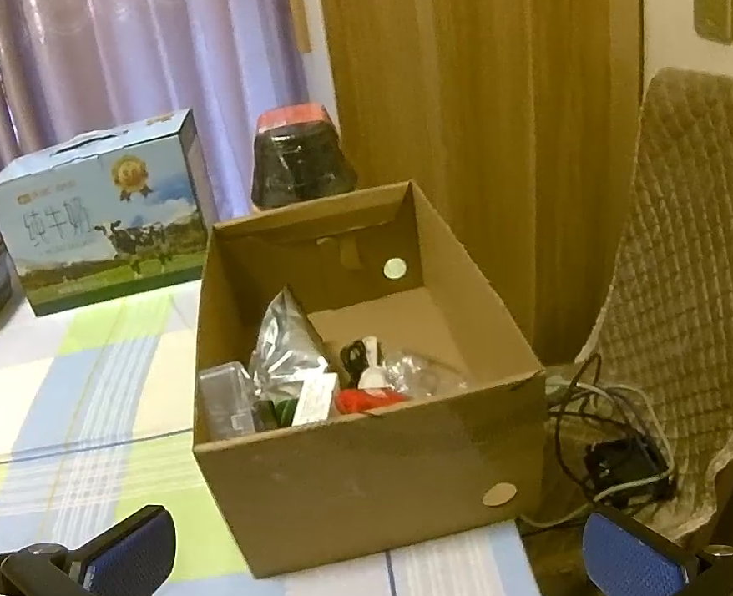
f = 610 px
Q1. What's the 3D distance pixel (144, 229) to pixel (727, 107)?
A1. Just about 75.1cm.

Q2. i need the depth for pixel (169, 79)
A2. About 154.5cm from the camera.

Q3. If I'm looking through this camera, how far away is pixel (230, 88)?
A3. 158.2cm from the camera.

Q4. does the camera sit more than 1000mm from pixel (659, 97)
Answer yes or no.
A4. no

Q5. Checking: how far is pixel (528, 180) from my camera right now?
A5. Estimated at 99.5cm.

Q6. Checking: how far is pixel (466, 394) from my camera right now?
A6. It's roughly 35.5cm from the lens.

